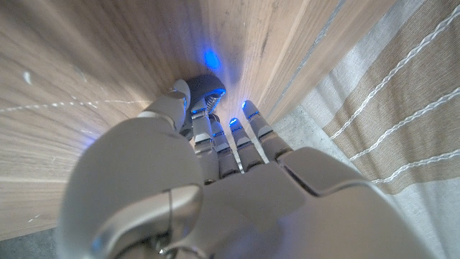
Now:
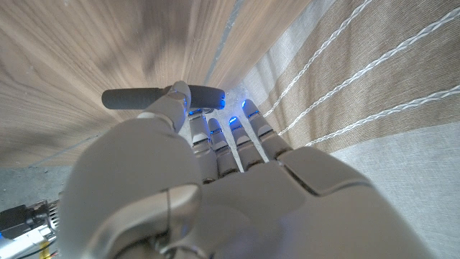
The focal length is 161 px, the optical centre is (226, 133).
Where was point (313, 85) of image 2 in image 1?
[401, 98]
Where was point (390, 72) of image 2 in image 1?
out of view
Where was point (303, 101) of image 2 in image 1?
[387, 117]
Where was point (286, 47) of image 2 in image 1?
[354, 63]
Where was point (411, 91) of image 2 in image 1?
out of view
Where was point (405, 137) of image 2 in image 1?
out of view
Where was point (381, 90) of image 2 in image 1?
out of view
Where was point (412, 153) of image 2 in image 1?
out of view
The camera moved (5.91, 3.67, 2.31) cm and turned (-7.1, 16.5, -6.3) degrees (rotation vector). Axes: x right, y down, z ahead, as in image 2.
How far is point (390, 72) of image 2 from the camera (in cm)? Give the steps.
Match in image 1: out of view, so can't triangulate
Depth by eye: about 33.5 cm
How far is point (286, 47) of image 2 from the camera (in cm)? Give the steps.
Match in image 1: (354, 63)
Lens distortion: small, but non-square pixels can throw off triangulation
Depth by eye: about 50.8 cm
